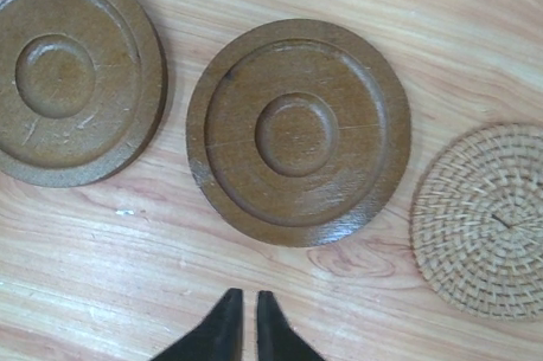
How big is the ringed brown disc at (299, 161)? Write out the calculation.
Physical size ~ 10.8 cm
Edge pixels: (299, 20), (299, 245)
Apparent size = 245 - 20 = 225 px
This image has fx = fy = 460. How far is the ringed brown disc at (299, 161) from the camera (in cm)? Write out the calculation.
Depth = focal length * physical size / apparent size = 460 * 10.8 / 225 = 22.1 cm
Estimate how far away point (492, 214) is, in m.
0.229
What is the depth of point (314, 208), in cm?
22.9
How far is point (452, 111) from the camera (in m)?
0.229
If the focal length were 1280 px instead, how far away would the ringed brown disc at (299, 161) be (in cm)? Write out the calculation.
Depth = focal length * physical size / apparent size = 1280 * 10.8 / 225 = 61.4 cm
